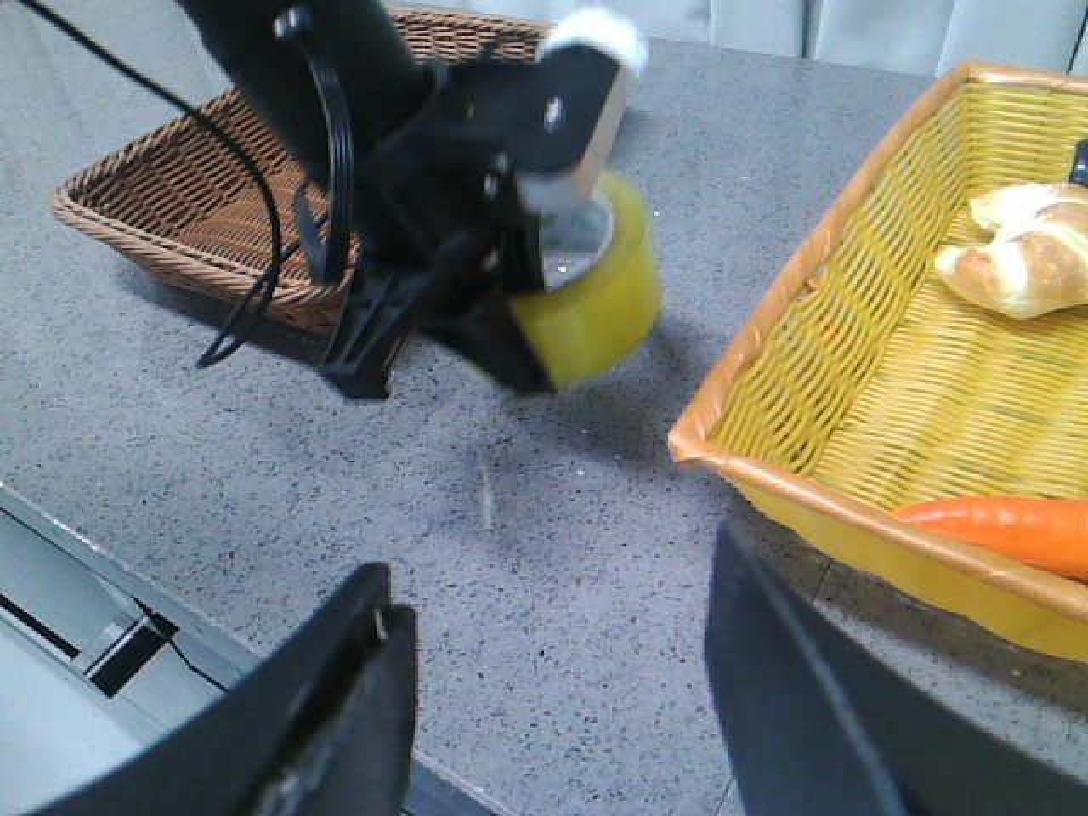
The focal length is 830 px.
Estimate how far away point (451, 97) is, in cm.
28.0
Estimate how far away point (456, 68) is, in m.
0.290
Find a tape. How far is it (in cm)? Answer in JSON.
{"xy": [583, 323], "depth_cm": 35.9}
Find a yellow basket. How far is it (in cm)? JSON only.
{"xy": [867, 395], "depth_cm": 41.1}
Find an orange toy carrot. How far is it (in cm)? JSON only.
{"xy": [1041, 534], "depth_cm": 30.7}
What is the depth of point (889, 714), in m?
0.073
